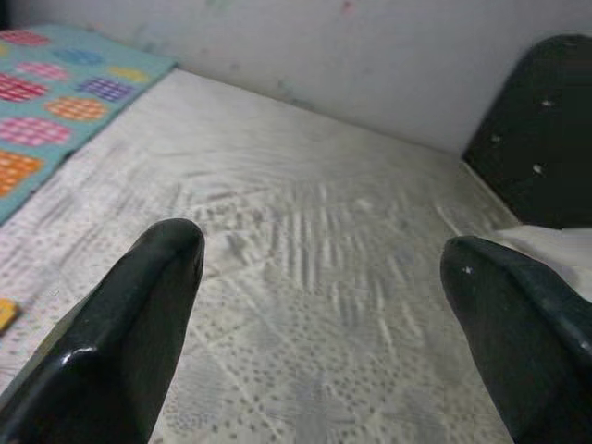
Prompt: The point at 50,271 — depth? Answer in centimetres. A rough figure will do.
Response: approx. 50 centimeters

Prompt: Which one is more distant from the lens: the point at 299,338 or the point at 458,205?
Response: the point at 458,205

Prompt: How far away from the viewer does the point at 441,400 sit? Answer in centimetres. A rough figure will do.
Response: approx. 53 centimeters

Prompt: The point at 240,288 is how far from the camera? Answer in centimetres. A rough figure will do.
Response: approx. 59 centimeters

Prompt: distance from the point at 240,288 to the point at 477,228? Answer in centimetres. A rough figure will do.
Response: approx. 78 centimeters

